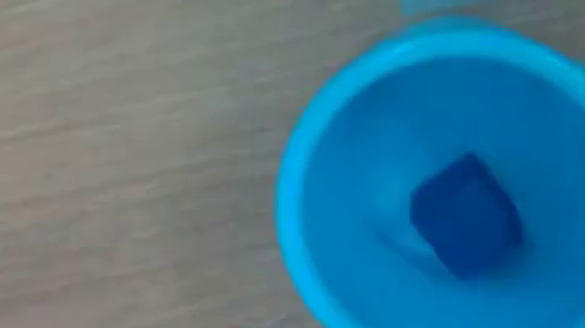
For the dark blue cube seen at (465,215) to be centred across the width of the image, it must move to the left.
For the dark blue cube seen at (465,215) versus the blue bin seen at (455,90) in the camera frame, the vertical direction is down.
